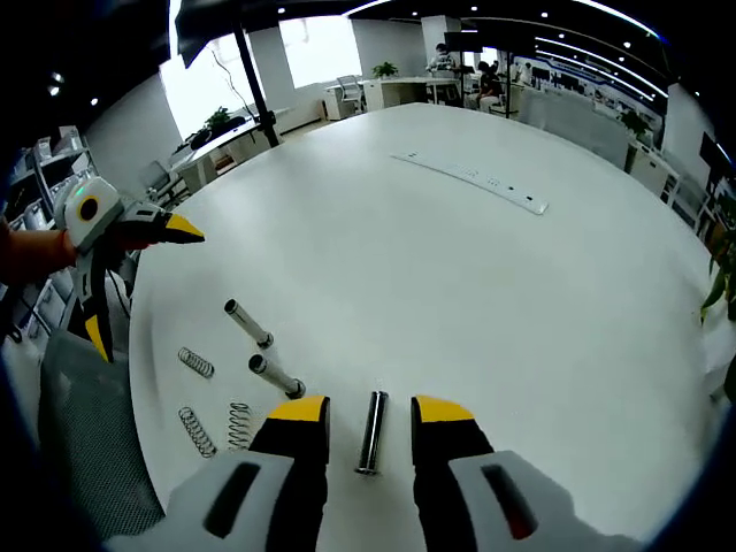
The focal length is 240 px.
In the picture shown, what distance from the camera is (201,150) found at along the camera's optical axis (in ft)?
2.22

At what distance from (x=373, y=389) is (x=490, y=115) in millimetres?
963

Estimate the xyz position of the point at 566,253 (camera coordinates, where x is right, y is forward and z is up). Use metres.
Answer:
(0.227, 0.215, 0.038)

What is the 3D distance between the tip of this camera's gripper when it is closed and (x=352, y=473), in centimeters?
6.6

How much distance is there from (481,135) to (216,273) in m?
0.64

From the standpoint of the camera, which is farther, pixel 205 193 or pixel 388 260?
pixel 205 193

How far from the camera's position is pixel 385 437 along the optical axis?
0.463ft

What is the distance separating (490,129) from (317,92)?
4732 millimetres

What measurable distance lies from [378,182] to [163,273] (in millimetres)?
402

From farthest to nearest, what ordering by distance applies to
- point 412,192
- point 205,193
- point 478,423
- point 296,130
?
1. point 296,130
2. point 205,193
3. point 412,192
4. point 478,423

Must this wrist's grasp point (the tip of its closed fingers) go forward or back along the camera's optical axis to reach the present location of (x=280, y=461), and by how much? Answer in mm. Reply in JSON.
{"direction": "back", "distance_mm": 69}

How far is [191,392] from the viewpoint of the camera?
0.566ft

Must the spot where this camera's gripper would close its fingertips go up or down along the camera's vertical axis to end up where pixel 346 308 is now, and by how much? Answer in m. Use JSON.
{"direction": "up", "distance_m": 0.041}

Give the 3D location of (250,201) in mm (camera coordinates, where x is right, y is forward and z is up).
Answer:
(-228, 395, 157)

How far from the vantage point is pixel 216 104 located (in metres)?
2.52

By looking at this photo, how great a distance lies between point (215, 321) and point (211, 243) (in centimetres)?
17.6

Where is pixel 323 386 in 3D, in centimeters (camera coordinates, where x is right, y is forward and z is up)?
(-3.6, 17.0, -7.7)

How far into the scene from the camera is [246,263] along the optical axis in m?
0.28

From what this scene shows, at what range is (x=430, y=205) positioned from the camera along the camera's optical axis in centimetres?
29.7

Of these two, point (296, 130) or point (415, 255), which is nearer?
point (415, 255)

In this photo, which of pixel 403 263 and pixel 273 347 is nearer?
pixel 273 347

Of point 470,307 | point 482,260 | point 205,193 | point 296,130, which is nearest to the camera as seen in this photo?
point 470,307

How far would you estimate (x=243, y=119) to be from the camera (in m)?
1.55

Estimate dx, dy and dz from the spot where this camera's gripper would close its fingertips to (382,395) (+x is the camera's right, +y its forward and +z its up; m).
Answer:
(0.003, 0.029, -0.013)

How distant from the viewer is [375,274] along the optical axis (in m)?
0.23

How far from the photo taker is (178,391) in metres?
0.17

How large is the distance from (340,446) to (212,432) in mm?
118
